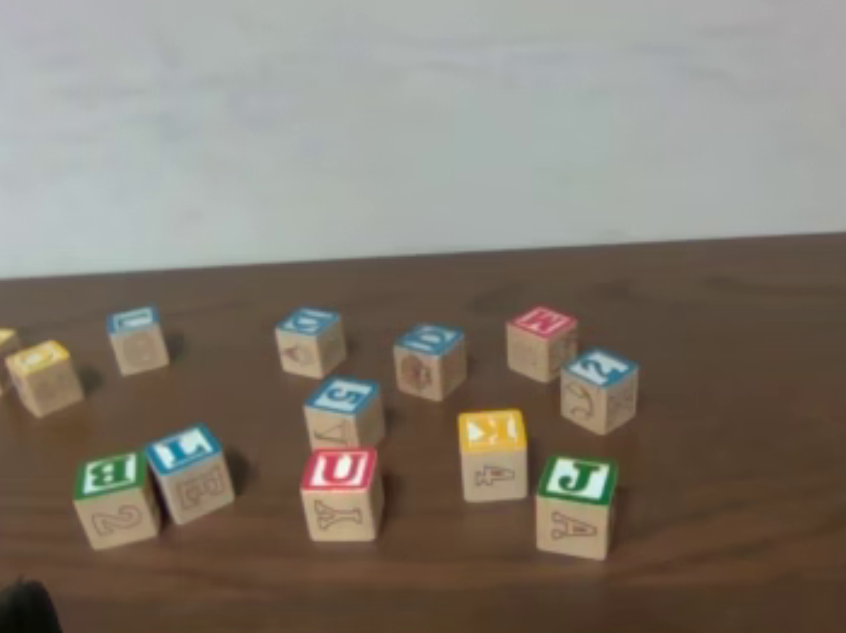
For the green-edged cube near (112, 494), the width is 3.1 cm.
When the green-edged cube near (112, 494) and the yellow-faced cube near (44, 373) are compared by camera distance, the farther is the yellow-faced cube.
